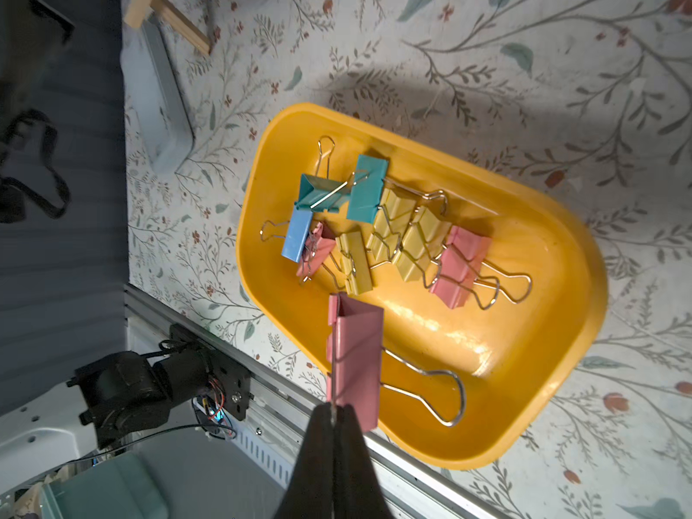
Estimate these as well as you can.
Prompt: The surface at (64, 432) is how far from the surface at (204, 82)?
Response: Around 39.7 cm.

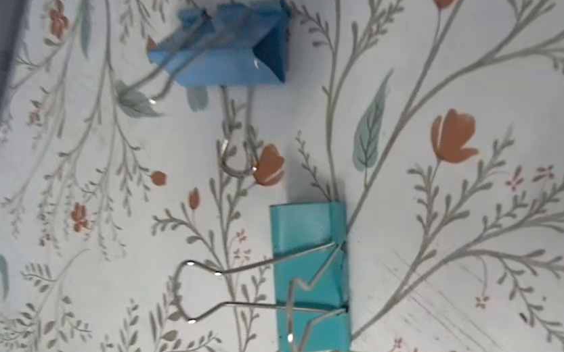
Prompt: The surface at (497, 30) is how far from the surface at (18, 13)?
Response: Around 28.9 cm.

